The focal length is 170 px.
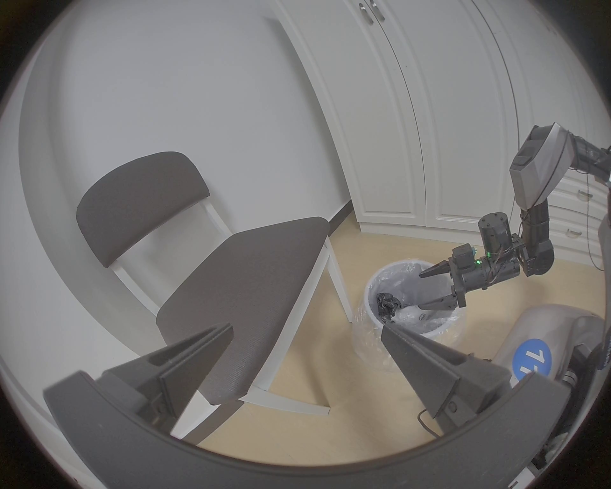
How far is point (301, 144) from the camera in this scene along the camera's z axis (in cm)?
86.9

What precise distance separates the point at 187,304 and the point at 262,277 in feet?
0.611

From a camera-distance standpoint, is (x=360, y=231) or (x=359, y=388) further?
(x=360, y=231)

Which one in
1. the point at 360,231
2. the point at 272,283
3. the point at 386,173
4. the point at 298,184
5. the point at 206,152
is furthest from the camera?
the point at 360,231

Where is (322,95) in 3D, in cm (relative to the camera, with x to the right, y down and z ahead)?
(8.3, -69.8, 59.4)

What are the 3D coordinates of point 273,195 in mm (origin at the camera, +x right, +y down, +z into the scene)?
(-158, -247, 790)

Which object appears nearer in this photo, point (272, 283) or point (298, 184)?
point (272, 283)

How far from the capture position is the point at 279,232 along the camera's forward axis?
0.395m

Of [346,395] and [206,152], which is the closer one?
[346,395]

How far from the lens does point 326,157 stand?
3.379 feet

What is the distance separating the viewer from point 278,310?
0.205 meters

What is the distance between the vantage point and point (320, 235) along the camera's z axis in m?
0.328

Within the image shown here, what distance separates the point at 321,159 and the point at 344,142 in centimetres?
31.6

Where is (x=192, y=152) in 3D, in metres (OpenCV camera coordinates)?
(-0.426, -0.352, 0.495)

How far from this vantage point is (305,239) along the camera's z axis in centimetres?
32.2

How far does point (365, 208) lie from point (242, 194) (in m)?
0.651

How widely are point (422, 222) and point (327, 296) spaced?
592 millimetres

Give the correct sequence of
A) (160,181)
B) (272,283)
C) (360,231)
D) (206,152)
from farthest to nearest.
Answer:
(360,231)
(206,152)
(160,181)
(272,283)

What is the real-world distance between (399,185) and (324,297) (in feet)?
2.056

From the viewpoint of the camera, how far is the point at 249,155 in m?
0.664

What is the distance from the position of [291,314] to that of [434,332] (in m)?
0.288

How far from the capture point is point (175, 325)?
9.57 inches

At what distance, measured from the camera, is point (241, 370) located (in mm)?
145
